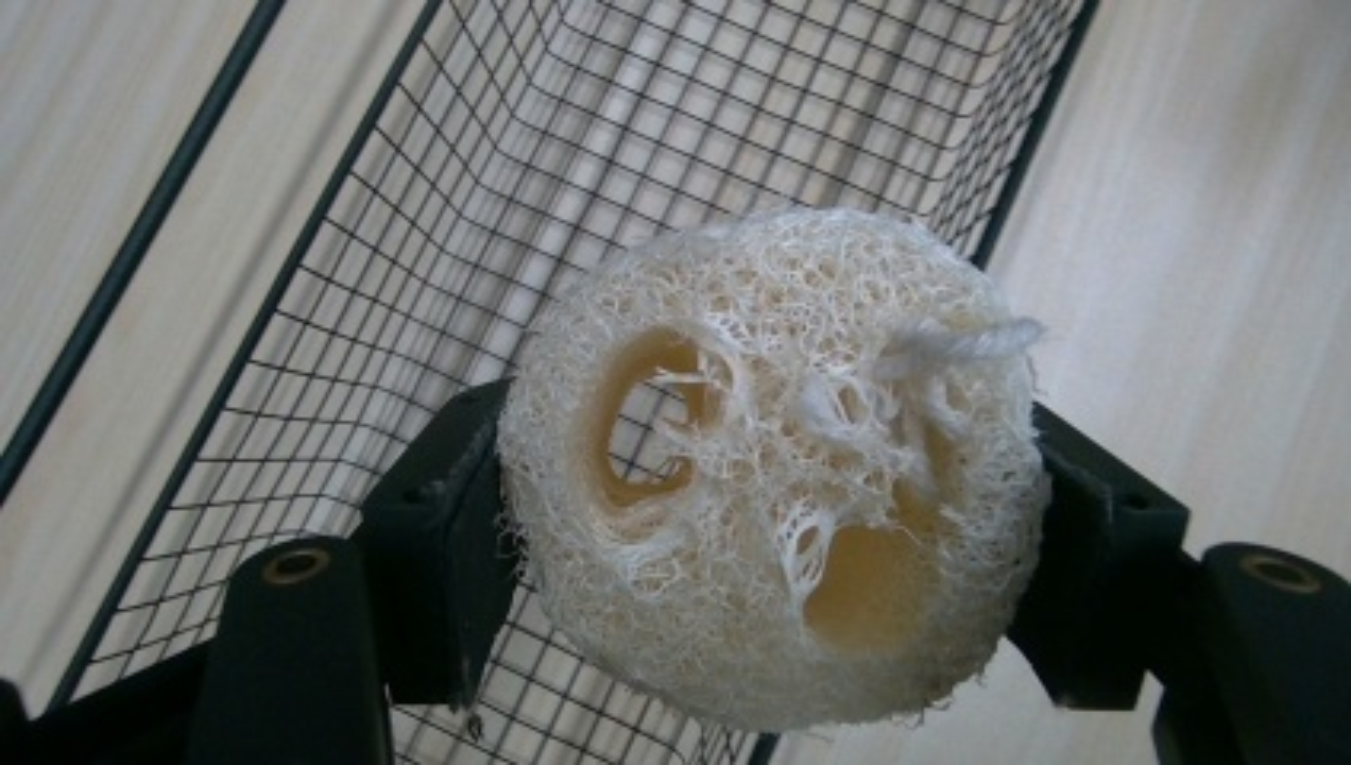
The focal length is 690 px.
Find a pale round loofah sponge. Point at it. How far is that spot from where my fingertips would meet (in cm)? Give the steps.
Where the fingertips would meet: at (734, 428), depth ≈ 11.4 cm
Pale round loofah sponge: at (785, 581), depth ≈ 7.2 cm
Forward = object depth - fingertip depth = 7.2 - 11.4 = -4.2 cm
Right of the fingertips ≈ 0.2 cm
Down from the fingertips ≈ 1.3 cm
Straight-line distance = √(forward² + right² + down²) = √((-4.2)² + 0.2² + 1.3²) = 4.4 cm
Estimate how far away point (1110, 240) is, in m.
0.238
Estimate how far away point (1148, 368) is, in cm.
23.4
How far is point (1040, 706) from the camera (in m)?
0.224
